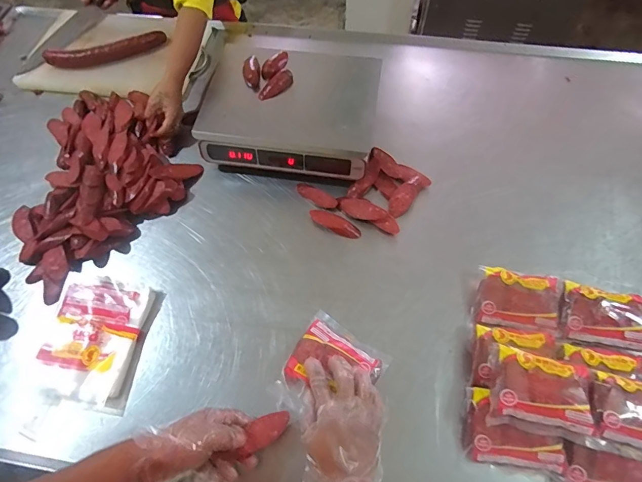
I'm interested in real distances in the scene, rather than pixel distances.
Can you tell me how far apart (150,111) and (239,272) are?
419 millimetres

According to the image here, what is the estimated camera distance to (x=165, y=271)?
2.434ft

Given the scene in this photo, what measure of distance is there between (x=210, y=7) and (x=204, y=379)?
854 millimetres

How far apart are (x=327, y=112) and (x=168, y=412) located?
0.61 metres

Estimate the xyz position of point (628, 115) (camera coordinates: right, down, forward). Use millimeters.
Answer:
(692, -282, 868)

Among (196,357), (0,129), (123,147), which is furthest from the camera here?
(0,129)

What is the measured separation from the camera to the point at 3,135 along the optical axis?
3.037 ft

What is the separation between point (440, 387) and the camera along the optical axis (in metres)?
0.63

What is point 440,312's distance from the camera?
685 millimetres

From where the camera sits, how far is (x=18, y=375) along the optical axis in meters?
0.65

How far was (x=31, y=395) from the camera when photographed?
0.63 meters

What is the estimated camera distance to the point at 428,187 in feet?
2.67

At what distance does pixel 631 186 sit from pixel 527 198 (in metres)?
0.22

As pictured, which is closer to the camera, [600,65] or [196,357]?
[196,357]

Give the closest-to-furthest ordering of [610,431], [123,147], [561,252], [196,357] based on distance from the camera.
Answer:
1. [610,431]
2. [196,357]
3. [561,252]
4. [123,147]

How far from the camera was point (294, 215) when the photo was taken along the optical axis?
2.579 ft

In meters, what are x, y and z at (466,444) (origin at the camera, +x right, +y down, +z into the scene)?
(0.218, 0.305, 0.578)

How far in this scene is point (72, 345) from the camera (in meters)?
0.65

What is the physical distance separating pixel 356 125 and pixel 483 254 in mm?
351

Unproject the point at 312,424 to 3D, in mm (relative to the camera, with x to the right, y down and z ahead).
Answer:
(-12, 258, 542)

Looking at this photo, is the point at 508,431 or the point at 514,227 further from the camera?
the point at 514,227

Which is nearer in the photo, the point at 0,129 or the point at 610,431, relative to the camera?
the point at 610,431

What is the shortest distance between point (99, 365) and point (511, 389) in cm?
64.0
